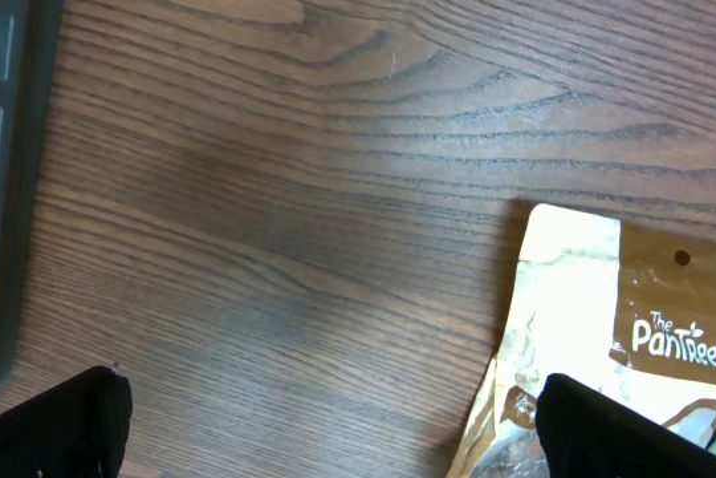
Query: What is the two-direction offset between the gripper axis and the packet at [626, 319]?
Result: The in-plane displacement from the gripper axis to the packet at [626, 319] amounts to 13.3 centimeters right and 4.3 centimeters down.
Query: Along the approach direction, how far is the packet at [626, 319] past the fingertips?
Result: Along the tool axis, the packet at [626, 319] sits beyond the tool tip by 8.5 centimeters.
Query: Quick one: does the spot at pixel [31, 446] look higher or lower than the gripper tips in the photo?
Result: The spot at pixel [31, 446] is lower in the photo.
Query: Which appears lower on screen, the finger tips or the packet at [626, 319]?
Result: The finger tips are lower in the photo.
